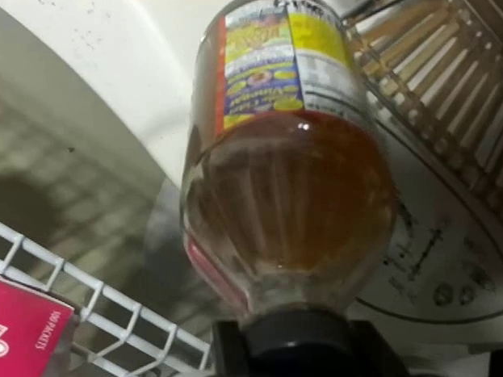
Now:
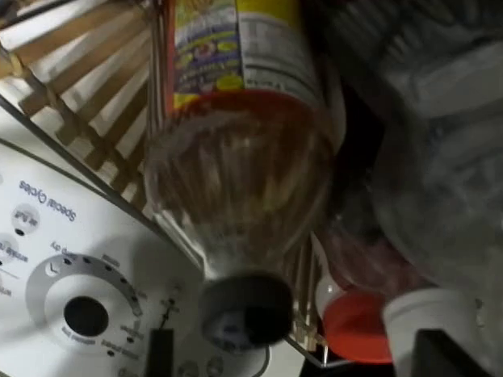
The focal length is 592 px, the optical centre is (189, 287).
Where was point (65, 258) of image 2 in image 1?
hidden
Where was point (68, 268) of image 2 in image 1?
hidden
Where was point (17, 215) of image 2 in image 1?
hidden
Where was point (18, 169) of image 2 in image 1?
hidden
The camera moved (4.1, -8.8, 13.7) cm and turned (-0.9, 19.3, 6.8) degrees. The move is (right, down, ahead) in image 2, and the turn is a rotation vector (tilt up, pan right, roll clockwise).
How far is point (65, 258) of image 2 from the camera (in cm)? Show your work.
Match in image 1: hidden, so can't triangulate
Depth by eye ≈ 38.7 cm
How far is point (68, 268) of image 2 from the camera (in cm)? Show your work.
Match in image 1: hidden, so can't triangulate
Depth by eye ≈ 38.9 cm
